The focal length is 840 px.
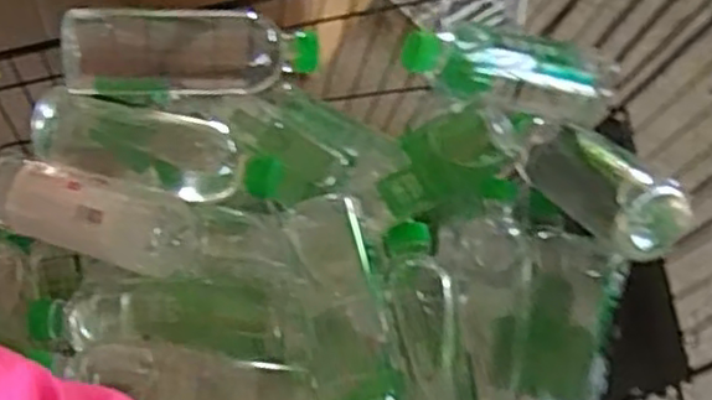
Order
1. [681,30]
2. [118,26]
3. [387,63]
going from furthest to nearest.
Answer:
[387,63] > [681,30] > [118,26]

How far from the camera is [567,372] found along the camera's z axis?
27.57 inches

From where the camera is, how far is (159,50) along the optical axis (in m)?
0.647

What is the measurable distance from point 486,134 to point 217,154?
0.707 ft

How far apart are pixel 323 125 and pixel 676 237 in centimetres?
30.1

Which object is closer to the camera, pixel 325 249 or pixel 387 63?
pixel 325 249

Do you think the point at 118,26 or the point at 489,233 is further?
the point at 489,233

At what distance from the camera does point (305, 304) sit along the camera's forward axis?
0.682 m

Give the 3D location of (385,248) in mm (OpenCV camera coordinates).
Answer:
(22, 38, 670)

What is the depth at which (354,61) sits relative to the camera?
76.8 centimetres

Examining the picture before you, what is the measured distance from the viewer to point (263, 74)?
670mm

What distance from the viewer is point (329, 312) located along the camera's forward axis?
0.689 m

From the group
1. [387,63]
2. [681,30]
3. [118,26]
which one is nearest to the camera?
[118,26]

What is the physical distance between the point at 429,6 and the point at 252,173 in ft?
0.703

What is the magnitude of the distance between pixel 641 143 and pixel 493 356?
0.711 feet

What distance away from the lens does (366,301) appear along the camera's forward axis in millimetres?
695

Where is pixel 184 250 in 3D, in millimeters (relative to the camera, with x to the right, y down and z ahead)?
(-134, 40, 643)

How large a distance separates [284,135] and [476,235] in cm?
18.2

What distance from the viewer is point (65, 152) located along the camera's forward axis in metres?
0.659

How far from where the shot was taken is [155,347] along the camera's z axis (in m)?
0.564

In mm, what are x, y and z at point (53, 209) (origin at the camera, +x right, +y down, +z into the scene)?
(-233, 7, 626)

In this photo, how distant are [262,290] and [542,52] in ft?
1.024

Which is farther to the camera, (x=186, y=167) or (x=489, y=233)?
(x=489, y=233)
